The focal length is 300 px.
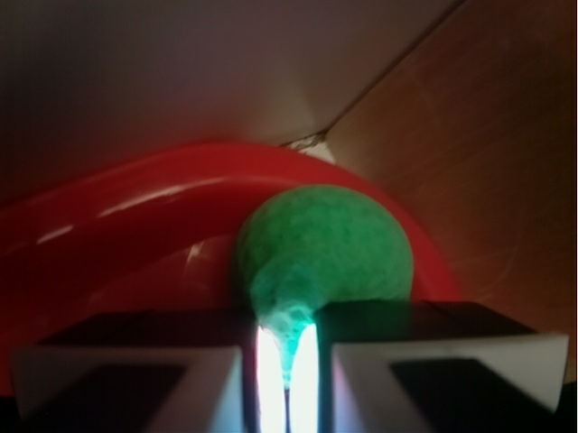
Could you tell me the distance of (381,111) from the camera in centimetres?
7.8

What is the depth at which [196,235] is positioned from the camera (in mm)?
73

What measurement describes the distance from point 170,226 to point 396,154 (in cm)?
6.1

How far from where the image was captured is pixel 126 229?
61 millimetres

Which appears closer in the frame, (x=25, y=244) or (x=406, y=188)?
(x=25, y=244)

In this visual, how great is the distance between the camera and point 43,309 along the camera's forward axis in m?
0.061

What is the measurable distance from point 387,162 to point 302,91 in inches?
1.36

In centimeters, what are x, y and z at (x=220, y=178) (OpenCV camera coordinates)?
(-1.2, -0.9, 6.4)

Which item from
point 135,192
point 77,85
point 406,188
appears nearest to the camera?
point 77,85

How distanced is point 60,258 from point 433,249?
0.086 meters

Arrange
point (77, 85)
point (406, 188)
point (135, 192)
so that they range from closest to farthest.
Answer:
point (77, 85) → point (135, 192) → point (406, 188)

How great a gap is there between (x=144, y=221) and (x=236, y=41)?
39 mm

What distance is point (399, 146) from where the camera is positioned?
0.256ft

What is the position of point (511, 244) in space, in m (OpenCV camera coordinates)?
(0.052, 0.005, 0.062)

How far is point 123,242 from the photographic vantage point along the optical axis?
63 mm

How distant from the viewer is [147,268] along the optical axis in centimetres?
7.1

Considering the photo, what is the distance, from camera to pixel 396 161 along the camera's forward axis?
81 mm

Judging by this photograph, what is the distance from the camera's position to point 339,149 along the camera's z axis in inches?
3.90

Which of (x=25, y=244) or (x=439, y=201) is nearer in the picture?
(x=25, y=244)

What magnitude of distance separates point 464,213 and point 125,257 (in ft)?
0.261

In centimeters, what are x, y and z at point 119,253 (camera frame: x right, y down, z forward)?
(-3.4, 0.7, 6.4)

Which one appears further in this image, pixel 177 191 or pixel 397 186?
pixel 397 186
